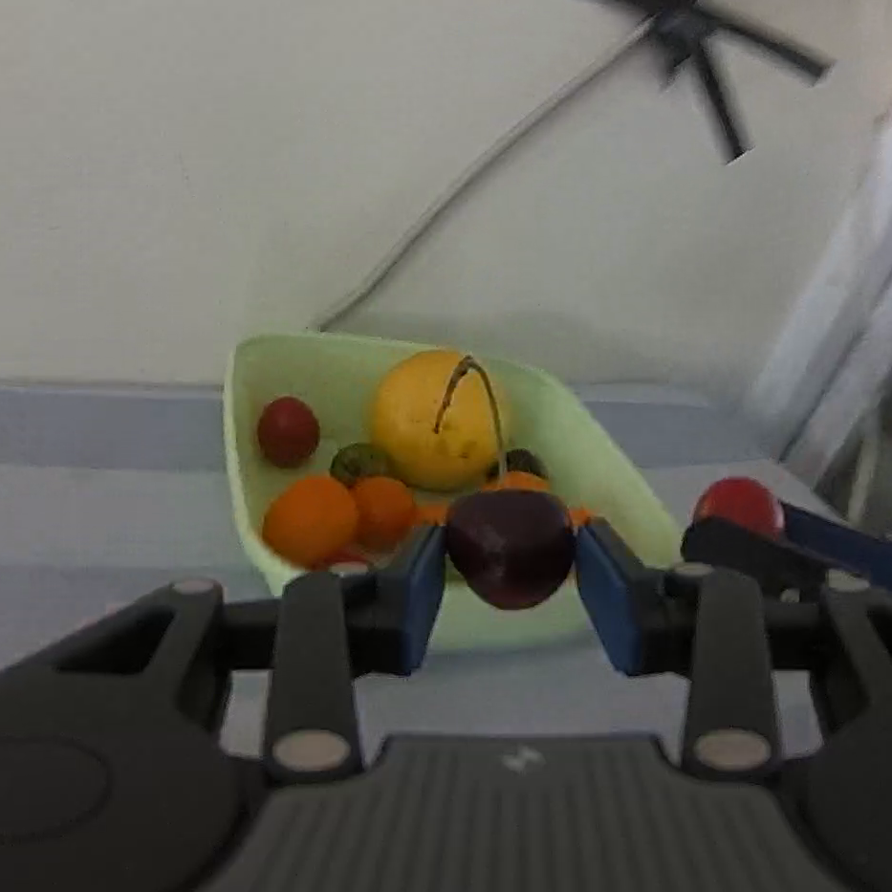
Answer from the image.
- Which direction, left or right, is a sideways-moving arm going if it passes over the dark cherry near (509, 545) before the red fruit near (289, 430)?
- Left
- If the yellow lemon and the dark cherry near (509, 545) were lined up directly in front of the lens without changing how far each is from it, which would be at least partly hidden, the yellow lemon or the dark cherry near (509, 545)?
- The yellow lemon
- If the dark cherry near (509, 545) were pulled directly toward the red fruit near (289, 430), would it move to the left or right in the image?
- Left
- Suppose the pale green bowl near (628, 481) moved straight down the image without any sideways drift. Would it end up in the left half of the frame?
- No
- If they were matching objects, which would take up fewer pixels in this wrist-camera shot, the yellow lemon or the dark cherry near (509, 545)?
- The yellow lemon
